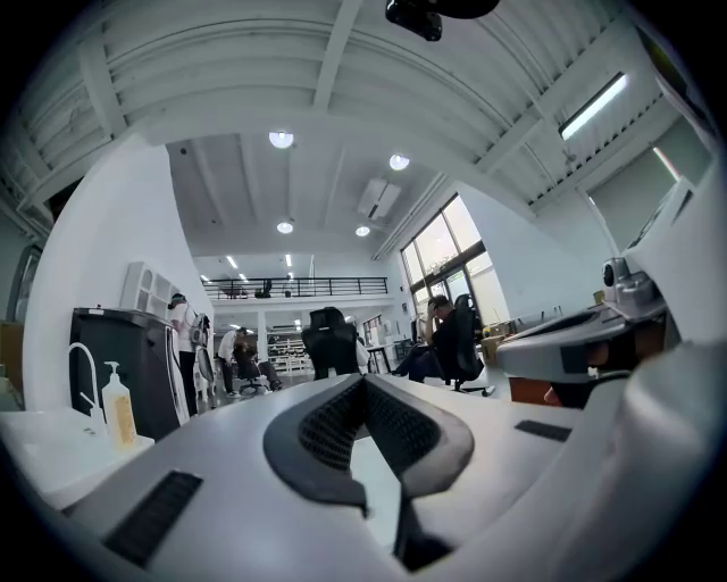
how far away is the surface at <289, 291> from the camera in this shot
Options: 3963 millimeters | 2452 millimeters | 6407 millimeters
6407 millimeters
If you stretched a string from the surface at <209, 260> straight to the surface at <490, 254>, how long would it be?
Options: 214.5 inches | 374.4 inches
374.4 inches
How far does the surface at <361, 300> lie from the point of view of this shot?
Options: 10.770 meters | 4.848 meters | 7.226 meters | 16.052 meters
7.226 meters
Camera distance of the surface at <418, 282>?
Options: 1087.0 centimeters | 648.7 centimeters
648.7 centimeters
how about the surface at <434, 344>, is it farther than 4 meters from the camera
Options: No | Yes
No
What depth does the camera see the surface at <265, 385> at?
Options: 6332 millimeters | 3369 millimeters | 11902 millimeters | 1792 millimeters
3369 millimeters
